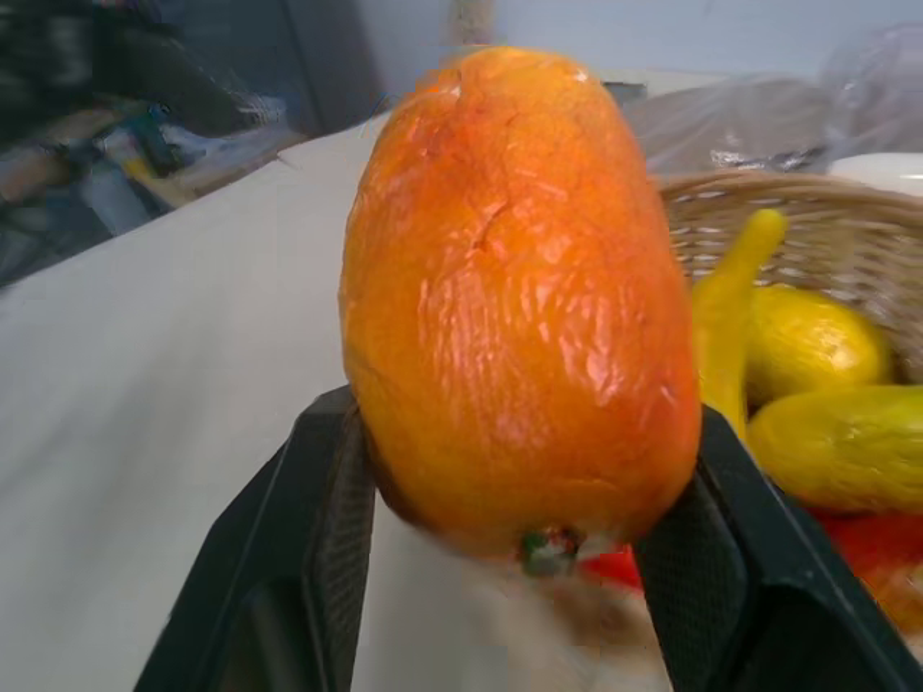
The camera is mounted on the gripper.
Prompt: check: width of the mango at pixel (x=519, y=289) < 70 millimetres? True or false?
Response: True.

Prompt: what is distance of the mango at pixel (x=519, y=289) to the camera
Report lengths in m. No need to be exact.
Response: The depth is 0.06 metres.

